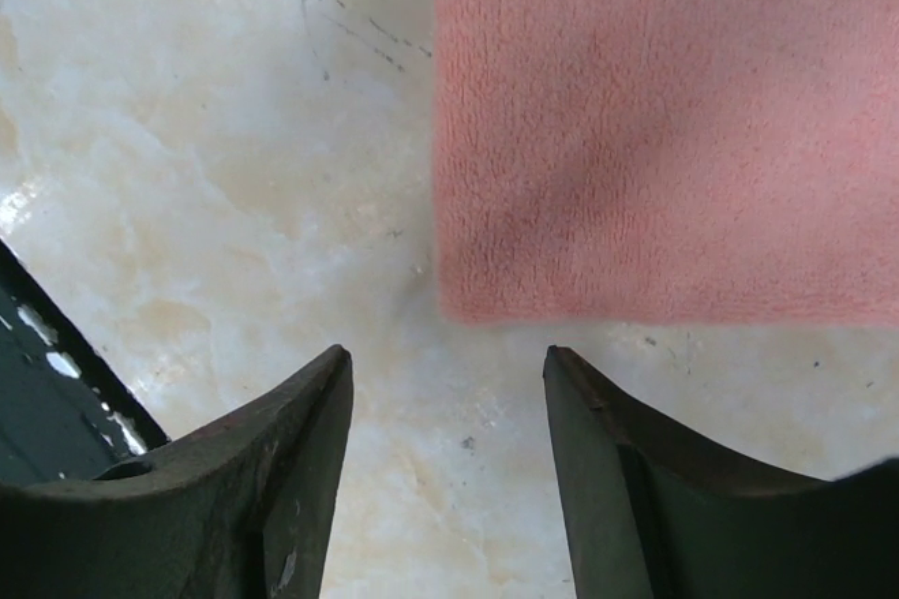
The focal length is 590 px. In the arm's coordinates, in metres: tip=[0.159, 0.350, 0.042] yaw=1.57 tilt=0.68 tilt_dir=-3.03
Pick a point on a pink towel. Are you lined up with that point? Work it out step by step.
Pink towel: at (741, 115)
Where the gripper would land, going straight down: (462, 323)
Error right in the image ~ 0.075 m
Error up in the image ~ 0.061 m
Image right, in the arm's axes = (cos(yaw), sin(yaw)) = (cos(1.57), sin(1.57)) = (0.001, 1.000)
Image up, in the arm's axes = (-sin(yaw), cos(yaw)) = (-1.000, 0.001)
Move = error right * image right + error up * image up = 0.075 * (0.001, 1.000) + 0.061 * (-1.000, 0.001) = (-0.061, 0.075) m
New position = tip + move = (0.159, 0.350) + (-0.061, 0.075) = (0.098, 0.425) m
Distance to move = sqrt((-0.061)**2 + 0.075**2) = 0.097 m
Lined up (within 0.02 m)? 0.097 >= 0.02, so no
